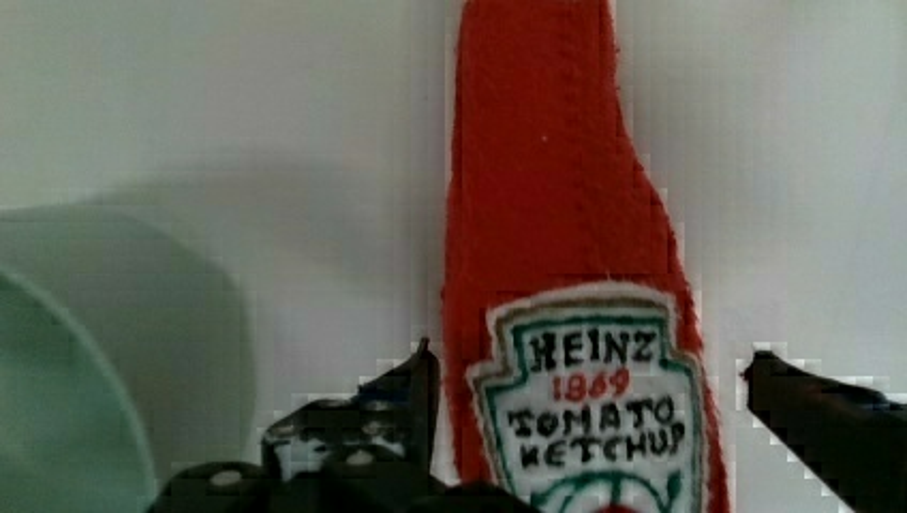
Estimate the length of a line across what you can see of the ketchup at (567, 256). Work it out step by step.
Physical span: about 5.6 cm
Opposite edges: (445, 259), (676, 254)
Span in pixels = sqrt((676 - 445)^2 + (259 - 254)^2) = 231 px
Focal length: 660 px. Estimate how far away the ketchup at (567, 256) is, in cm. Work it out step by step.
Depth = focal length * physical span / span in pixels = 660 * 5.6 / 231 = 16.0 cm
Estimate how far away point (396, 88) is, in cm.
20.4
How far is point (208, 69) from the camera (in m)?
0.20
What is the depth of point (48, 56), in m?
0.20
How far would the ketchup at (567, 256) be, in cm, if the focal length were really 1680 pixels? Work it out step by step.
Depth = focal length * physical span / span in pixels = 1680 * 5.6 / 231 = 40.7 cm
